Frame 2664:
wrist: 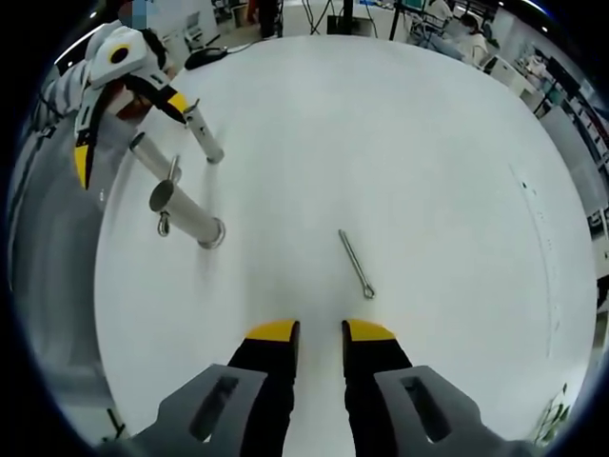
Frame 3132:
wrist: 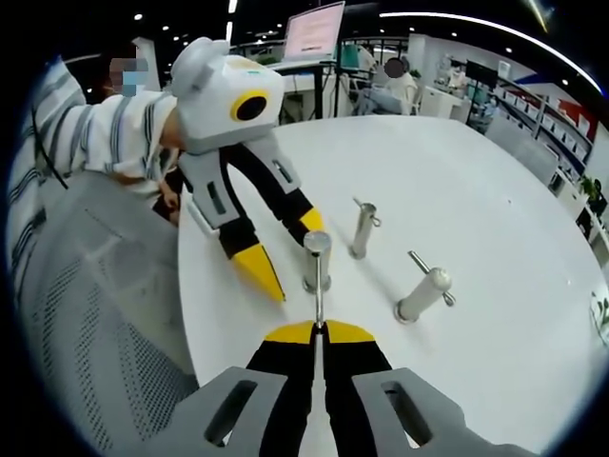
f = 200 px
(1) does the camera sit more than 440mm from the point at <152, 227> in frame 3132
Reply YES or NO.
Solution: NO
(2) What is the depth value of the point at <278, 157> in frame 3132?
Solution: 167mm
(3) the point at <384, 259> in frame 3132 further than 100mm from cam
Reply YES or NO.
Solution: YES
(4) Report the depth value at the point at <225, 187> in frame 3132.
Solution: 132mm
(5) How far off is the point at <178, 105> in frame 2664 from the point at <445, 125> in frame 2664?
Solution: 331mm
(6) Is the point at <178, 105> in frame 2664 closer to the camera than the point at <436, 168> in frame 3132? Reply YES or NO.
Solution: YES
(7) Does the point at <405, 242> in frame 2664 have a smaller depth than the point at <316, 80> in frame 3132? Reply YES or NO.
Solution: YES
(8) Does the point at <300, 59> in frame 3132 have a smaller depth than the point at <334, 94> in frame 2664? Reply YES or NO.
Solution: NO
